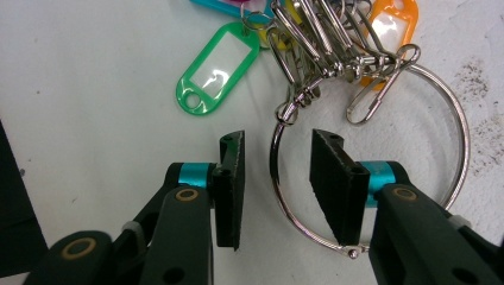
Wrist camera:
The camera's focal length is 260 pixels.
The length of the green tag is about 4.6 cm.
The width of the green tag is 2.1 cm.
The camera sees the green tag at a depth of 12.0 cm.
